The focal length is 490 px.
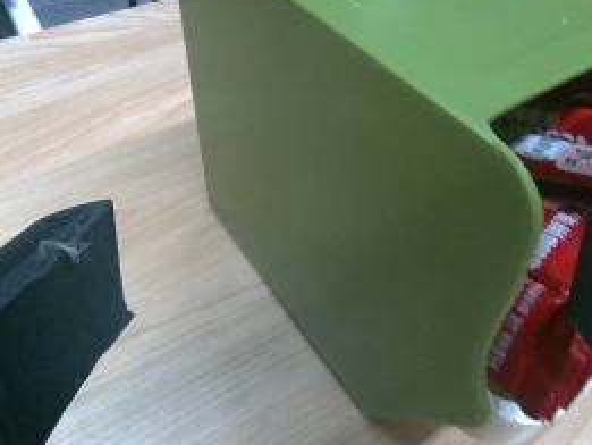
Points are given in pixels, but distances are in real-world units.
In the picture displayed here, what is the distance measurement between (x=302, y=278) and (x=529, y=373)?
7.6cm

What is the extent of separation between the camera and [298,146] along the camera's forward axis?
0.433ft

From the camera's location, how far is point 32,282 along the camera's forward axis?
68 millimetres

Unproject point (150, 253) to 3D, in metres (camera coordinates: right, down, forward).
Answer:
(-0.064, 0.013, 0.218)

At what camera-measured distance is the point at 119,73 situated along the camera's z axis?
30.4cm

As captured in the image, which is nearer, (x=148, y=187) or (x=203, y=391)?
(x=203, y=391)

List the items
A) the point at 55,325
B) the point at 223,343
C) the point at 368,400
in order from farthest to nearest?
1. the point at 223,343
2. the point at 368,400
3. the point at 55,325

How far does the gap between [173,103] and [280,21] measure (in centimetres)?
18.6

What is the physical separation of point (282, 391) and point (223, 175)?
8.7 centimetres

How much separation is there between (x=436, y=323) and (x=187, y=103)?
223mm

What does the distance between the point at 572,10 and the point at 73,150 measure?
0.766 feet

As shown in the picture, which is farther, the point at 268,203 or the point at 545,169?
the point at 268,203

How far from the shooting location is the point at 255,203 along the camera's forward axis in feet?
0.590

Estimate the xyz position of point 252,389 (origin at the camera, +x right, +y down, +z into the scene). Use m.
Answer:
(-0.016, 0.061, 0.181)

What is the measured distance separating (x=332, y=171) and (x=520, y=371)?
66 millimetres

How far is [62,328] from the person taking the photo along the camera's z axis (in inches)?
2.91

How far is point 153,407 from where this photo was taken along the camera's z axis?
17.6 cm

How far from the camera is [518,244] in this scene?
78mm

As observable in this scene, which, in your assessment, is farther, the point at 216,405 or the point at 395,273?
the point at 216,405

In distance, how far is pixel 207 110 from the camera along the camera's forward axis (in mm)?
186

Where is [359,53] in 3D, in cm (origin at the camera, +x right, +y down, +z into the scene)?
(1.2, -3.3, 9.4)

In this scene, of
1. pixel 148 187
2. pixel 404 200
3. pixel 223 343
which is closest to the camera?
pixel 404 200

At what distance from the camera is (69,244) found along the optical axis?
78 millimetres
